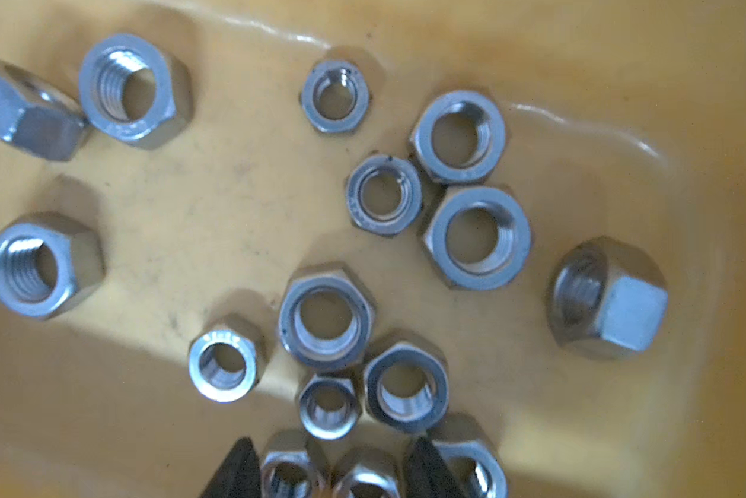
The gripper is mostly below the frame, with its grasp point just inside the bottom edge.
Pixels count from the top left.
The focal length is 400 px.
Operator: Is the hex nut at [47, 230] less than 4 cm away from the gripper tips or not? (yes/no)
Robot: no
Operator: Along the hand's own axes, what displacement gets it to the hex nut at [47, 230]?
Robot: left by 7.3 cm, up by 4.4 cm and forward by 2.9 cm
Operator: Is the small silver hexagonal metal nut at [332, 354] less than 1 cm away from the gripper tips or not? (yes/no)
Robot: no
